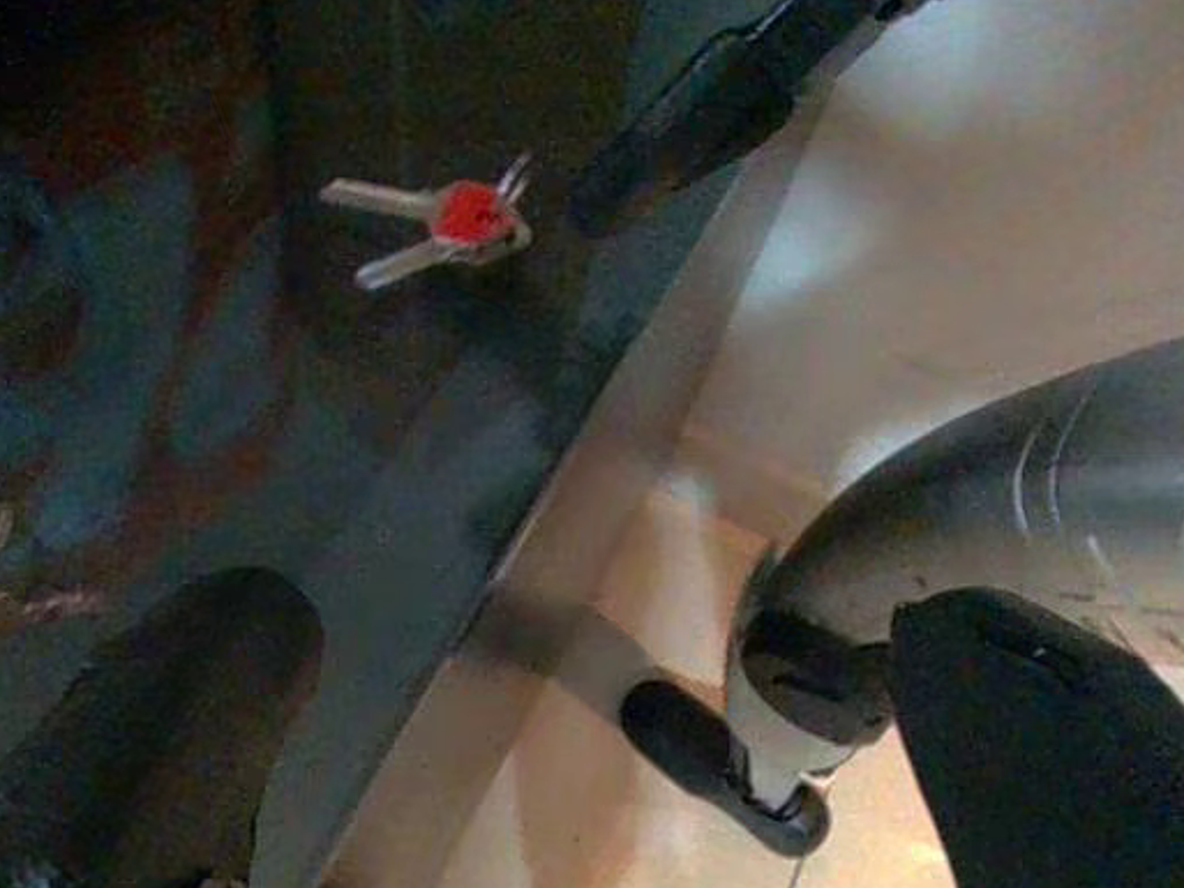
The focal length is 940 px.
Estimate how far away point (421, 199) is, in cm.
26.7
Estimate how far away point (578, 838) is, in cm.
81.5
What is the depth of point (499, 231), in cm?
26.5
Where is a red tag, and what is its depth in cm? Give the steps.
Location: (471, 217)
Opposite edges: (442, 208), (510, 219)
Apparent size = sqrt((510 - 442)^2 + (219 - 208)^2) = 69 px
Real size: about 1.9 cm
Depth = focal length * real size / apparent size = 940 * 1.9 / 69 = 25.9 cm
